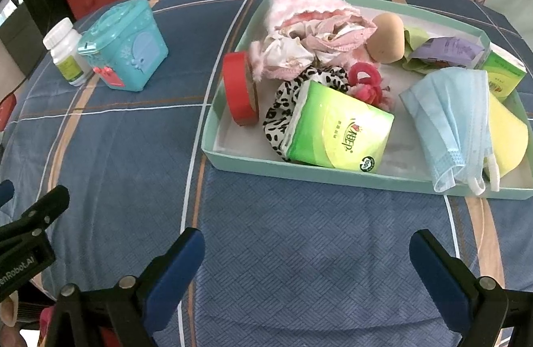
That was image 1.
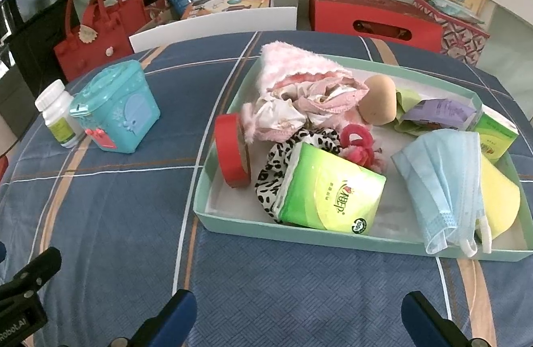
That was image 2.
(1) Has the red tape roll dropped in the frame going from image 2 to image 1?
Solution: no
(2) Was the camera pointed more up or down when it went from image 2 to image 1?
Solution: down
